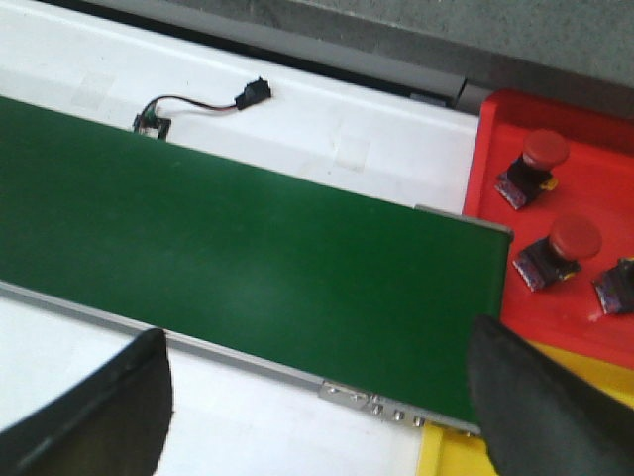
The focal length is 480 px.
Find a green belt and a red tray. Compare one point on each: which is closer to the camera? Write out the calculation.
Green belt: at (229, 248), depth ≈ 36.4 cm
Red tray: at (594, 178), depth ≈ 48.5 cm
Compare the depths: 36.4 < 48.5
Closer to the camera: green belt
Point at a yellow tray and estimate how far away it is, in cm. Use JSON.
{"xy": [448, 457], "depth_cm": 36.8}
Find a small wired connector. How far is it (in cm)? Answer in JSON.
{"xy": [248, 94], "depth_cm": 50.3}
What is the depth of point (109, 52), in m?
0.535
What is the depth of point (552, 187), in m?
0.431
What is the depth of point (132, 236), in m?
0.365
